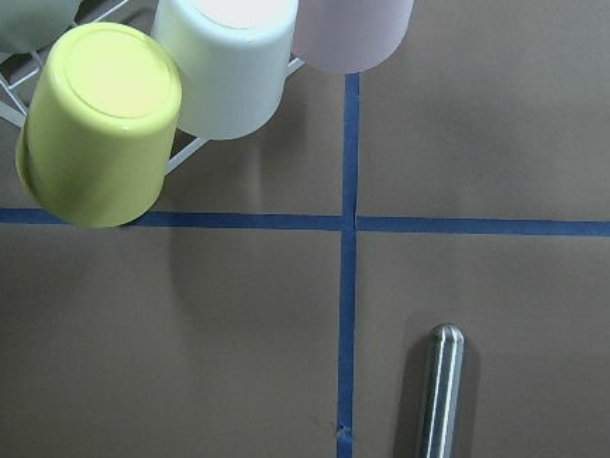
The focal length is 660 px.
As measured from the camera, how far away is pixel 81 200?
12.53 inches

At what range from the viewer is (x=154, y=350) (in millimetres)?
419

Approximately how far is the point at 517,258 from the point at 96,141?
0.890 feet

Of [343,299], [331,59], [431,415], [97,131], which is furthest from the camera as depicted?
[343,299]

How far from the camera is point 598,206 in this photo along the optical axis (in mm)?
425

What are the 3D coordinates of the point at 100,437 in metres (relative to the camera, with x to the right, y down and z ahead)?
(-0.131, 0.133, 0.413)

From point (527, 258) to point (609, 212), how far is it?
61mm

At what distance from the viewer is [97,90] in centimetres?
27.7

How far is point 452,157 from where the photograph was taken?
16.94 inches

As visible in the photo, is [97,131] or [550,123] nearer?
[97,131]

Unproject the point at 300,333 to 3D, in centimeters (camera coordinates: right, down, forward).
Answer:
(-0.3, 6.7, 41.9)

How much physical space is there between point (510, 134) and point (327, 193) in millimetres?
125

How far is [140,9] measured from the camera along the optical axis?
0.443 m

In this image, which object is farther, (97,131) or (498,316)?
(498,316)

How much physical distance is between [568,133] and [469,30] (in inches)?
3.68

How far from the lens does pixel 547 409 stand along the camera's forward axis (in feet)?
1.346

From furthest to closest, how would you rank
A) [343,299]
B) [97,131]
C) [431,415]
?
[343,299]
[431,415]
[97,131]

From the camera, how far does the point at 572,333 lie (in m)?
0.415

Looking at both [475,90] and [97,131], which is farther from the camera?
[475,90]

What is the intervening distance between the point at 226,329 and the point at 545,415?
211 millimetres

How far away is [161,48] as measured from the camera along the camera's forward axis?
0.298m

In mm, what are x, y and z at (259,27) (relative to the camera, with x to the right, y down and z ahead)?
(-19, -85, 285)

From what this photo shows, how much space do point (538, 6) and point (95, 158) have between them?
12.24 inches
